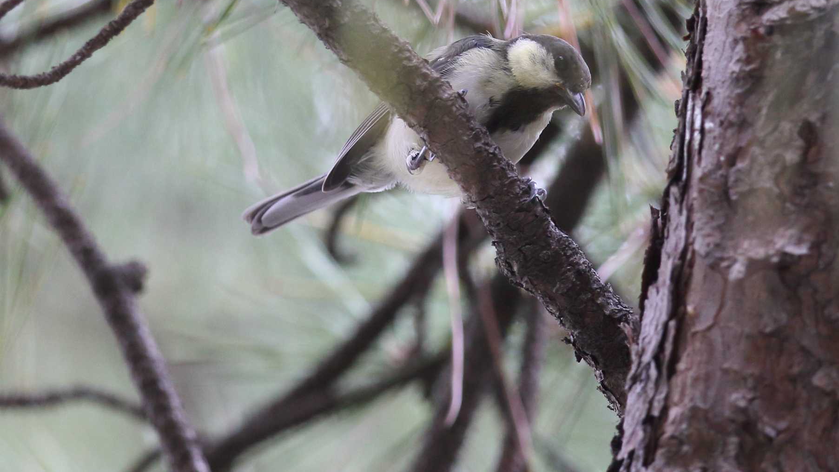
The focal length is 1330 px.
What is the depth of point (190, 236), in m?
0.616
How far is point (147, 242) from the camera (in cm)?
63.0
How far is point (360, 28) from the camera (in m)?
0.322
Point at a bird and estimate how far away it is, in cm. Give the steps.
Location: (487, 94)
Endpoints: (253, 225), (579, 54)
Apparent size = sqrt((579 - 253)**2 + (225 - 54)**2) = 368 px
Actual size ~ 12.5 cm
Depth = focal length * actual size / apparent size = 1330 * 12.5 / 368 = 45.2 cm
